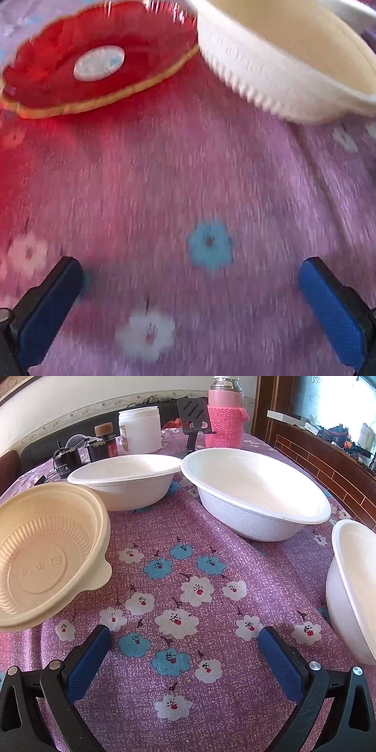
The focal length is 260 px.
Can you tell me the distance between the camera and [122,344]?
97 mm

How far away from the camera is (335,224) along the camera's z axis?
119mm

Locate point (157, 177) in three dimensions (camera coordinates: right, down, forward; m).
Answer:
(-0.016, -0.006, 0.136)

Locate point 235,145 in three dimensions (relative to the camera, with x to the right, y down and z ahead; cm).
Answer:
(2.7, -2.4, 14.4)

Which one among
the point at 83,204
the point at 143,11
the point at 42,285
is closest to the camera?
the point at 42,285

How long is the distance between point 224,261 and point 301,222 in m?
0.044

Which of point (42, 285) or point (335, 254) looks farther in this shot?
point (335, 254)

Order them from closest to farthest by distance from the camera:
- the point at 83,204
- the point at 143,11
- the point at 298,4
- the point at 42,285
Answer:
the point at 42,285 → the point at 83,204 → the point at 298,4 → the point at 143,11

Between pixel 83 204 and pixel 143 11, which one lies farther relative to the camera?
pixel 143 11

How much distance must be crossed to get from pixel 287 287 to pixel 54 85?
0.213 m

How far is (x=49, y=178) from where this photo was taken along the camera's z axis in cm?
13.8

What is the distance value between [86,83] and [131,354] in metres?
0.180

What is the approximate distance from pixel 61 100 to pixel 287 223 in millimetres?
171

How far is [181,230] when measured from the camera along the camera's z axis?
123mm

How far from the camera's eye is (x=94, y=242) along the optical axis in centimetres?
12.0

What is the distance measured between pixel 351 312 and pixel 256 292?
4.9 cm

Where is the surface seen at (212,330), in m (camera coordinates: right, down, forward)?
(0.011, 0.062, 0.100)

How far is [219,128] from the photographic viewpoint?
0.493 feet

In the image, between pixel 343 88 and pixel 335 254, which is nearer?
pixel 343 88

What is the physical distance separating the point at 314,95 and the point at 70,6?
0.345 metres

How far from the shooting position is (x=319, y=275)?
0.089 metres

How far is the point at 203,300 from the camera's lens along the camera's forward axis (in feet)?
0.350

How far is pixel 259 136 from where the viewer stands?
0.147 metres
